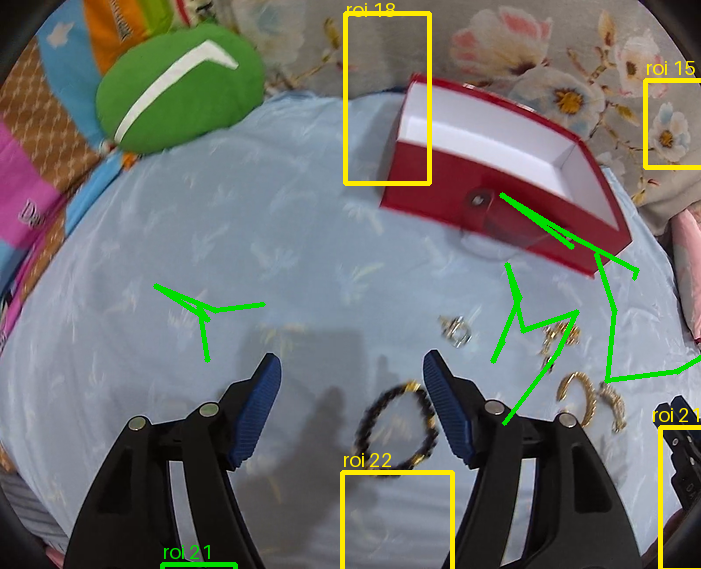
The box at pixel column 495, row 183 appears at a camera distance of twenty-three centimetres.
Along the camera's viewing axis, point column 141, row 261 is twenty-three centimetres out.
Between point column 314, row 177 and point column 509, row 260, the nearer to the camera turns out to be point column 509, row 260.
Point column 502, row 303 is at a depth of twenty-four centimetres.
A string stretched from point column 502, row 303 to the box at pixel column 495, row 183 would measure twelve centimetres.
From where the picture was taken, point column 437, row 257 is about twenty-six centimetres away.
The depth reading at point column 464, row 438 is seven centimetres.
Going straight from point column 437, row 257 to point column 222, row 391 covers twenty-three centimetres.
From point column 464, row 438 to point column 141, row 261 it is thirty-two centimetres.
